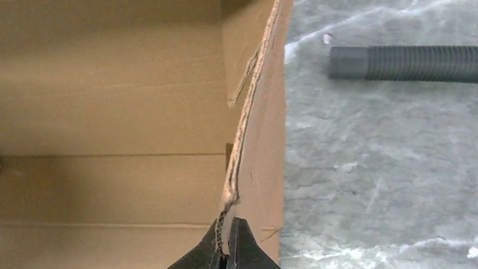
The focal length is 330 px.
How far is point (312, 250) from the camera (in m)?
0.257
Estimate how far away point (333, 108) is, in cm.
26.1
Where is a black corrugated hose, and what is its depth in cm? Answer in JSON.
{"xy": [450, 64], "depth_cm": 23.3}
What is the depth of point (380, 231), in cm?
25.0
